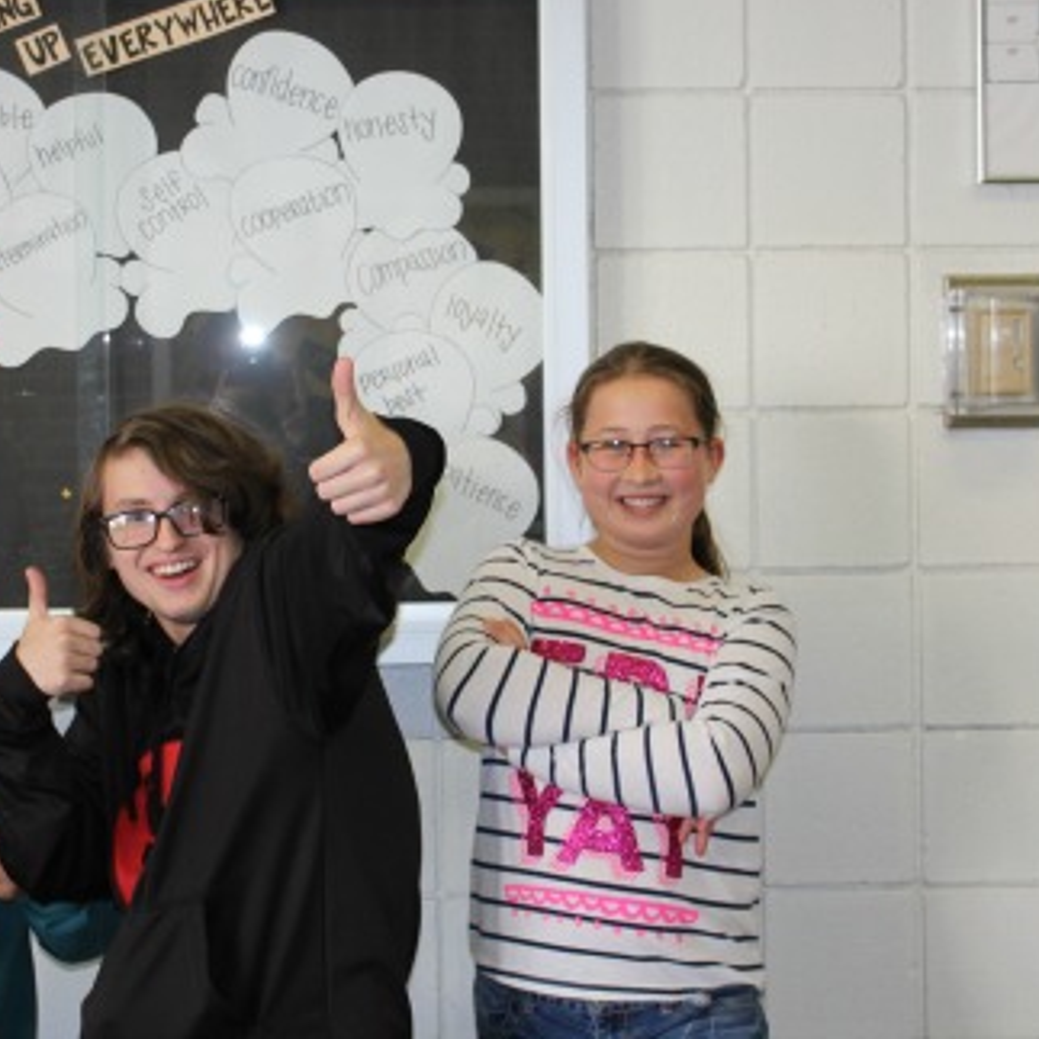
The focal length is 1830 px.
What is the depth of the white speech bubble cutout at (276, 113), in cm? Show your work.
Edges: (183, 161), (347, 71)
True size ~ 20.7 cm
Size in pixels = sqrt((347 - 183)**2 + (161 - 71)**2) = 187 px
Distance from the camera = focal length * true size / size in pixels = 1830 * 20.7 / 187 = 202.6 cm
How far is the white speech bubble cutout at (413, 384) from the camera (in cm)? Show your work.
Edges: (356, 384), (474, 384)
True size ~ 13.1 cm
Size in pixels = 474 - 356 = 118 px
Distance from the camera = focal length * true size / size in pixels = 1830 * 13.1 / 118 = 203.2 cm
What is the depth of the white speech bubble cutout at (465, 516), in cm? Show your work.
Edges: (505, 443), (448, 595)
True size ~ 18.0 cm
Size in pixels = sqrt((505 - 448)**2 + (595 - 443)**2) = 162 px
Distance from the camera = focal length * true size / size in pixels = 1830 * 18.0 / 162 = 203.3 cm
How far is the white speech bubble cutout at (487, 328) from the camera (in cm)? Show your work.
Edges: (457, 269), (529, 374)
True size ~ 14.1 cm
Size in pixels = sqrt((529 - 457)**2 + (374 - 269)**2) = 127 px
Distance from the camera = focal length * true size / size in pixels = 1830 * 14.1 / 127 = 203.2 cm
